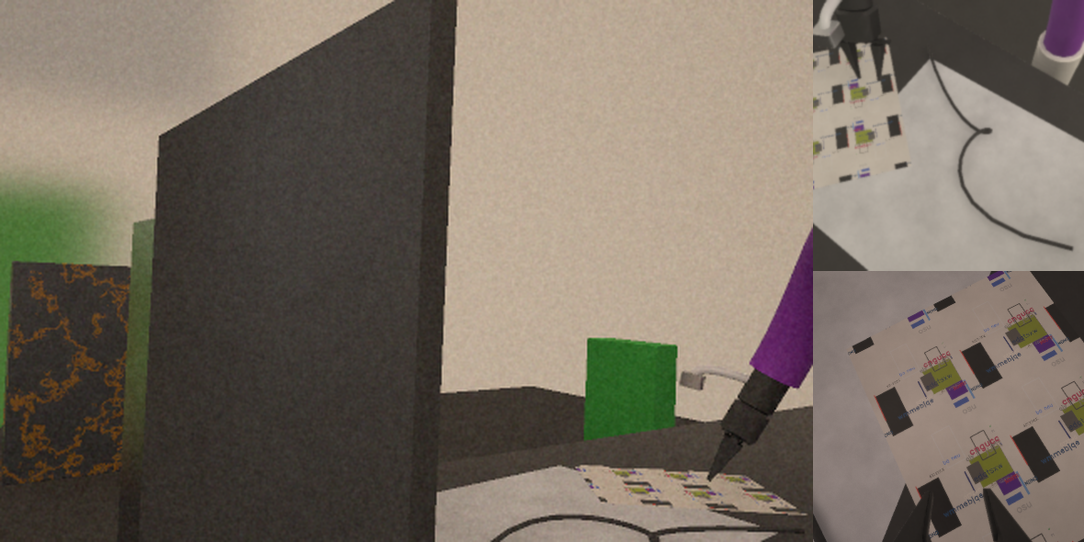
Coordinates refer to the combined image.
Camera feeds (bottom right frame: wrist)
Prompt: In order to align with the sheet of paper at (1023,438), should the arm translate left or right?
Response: Right.

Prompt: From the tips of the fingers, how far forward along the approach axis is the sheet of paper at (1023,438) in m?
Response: Approx. 0.043 meters.

